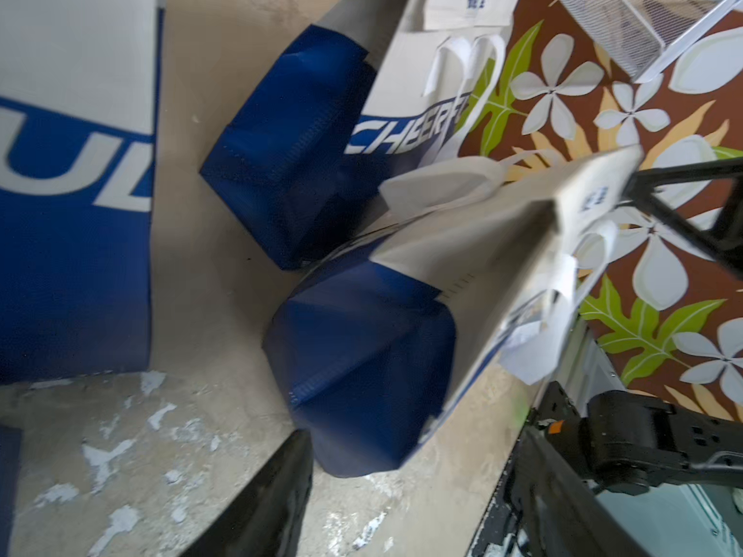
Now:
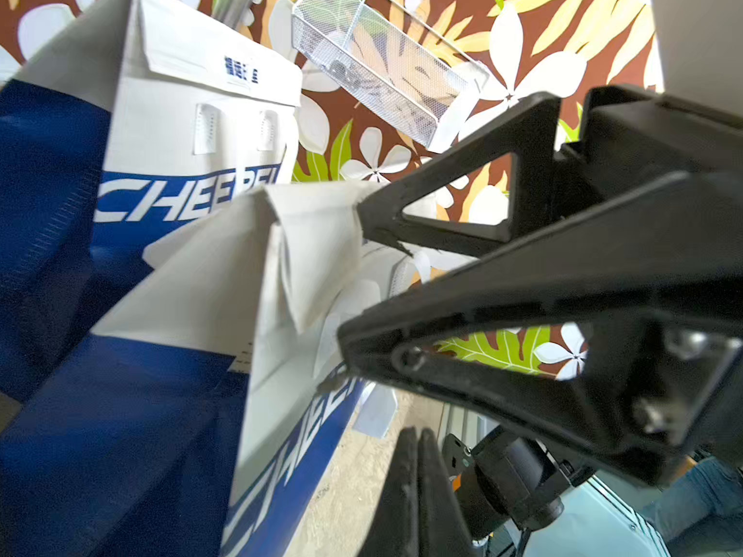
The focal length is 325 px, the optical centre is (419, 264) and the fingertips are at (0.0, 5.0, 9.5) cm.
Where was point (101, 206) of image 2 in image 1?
[352, 142]
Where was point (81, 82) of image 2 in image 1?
[356, 21]
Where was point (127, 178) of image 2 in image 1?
[374, 120]
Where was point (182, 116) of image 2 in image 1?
[425, 62]
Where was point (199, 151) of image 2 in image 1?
[425, 92]
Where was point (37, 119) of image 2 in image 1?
[316, 54]
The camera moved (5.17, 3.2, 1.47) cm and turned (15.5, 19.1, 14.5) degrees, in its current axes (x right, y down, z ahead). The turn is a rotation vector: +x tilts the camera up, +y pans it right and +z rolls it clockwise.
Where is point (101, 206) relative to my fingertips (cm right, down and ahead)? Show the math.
In image 1: (352, 142)
Lens distortion: small
With the camera's turn undone = (352, 142) rotated by (-15.5, -19.1, -14.5) degrees = (213, 261)
Shift in x = 213 - 101 = 112 px
Pixels from centre = 213 - 419 = -206 px
Depth = (focal length * move right - pixels from centre * move ahead) / shift = (325 * 5.17 - (-206) * 1.47) / 112 = (1680.25 - (-302.82)) / 112 = 1983.07 / 112 = 17.7 cm
Right of the camera: about -17.3 cm
Down from the camera: about -3.0 cm
From the fingertips = (right, down, depth) - fingertips = (-17.3, -3.0, 17.7) - (0.0, 5.0, 9.5) = (-17.3, -8.0, 8.2) cm
Would closing now pinch that exact spot? no
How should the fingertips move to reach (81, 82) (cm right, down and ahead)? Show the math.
In image 1: (356, 21)
Lens distortion: small
With the camera's turn undone = (356, 21) rotated by (-15.5, -19.1, -14.5) degrees = (200, 148)
Shift in x = 200 - 81 = 119 px
Pixels from centre = 200 - 419 = -219 px
Depth = (focal length * move right - pixels from centre * move ahead) / shift = (325 * 5.17 - (-219) * 1.47) / 119 = (1680.25 - (-321.93)) / 119 = 2002.18 / 119 = 16.8 cm
Right of the camera: about -17.4 cm
Down from the camera: about -8.8 cm
From the fingertips = (right, down, depth) - fingertips = (-17.4, -8.8, 16.8) - (0.0, 5.0, 9.5) = (-17.4, -13.8, 7.3) cm
Would closing now pinch that exact spot? no
